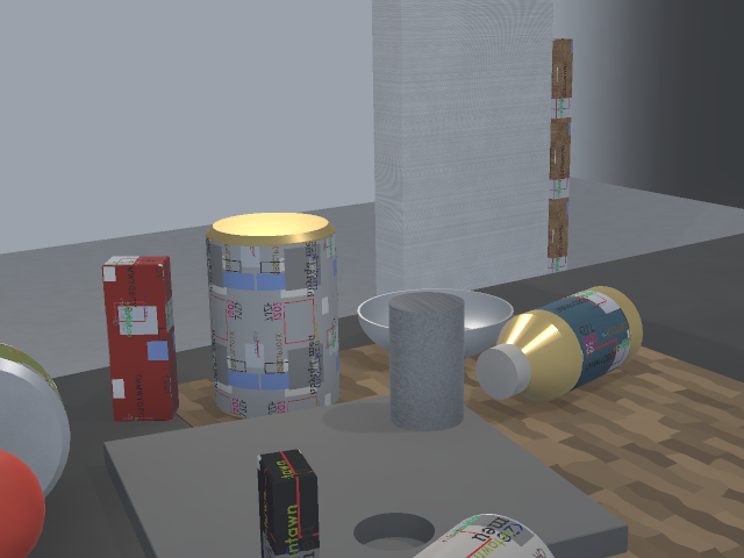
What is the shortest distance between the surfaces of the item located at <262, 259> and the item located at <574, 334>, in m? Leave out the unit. 0.082
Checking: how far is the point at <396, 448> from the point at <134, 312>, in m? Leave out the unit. 0.173
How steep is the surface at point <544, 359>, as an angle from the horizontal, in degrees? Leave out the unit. 73
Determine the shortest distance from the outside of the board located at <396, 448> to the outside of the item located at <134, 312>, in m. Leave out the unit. 0.048
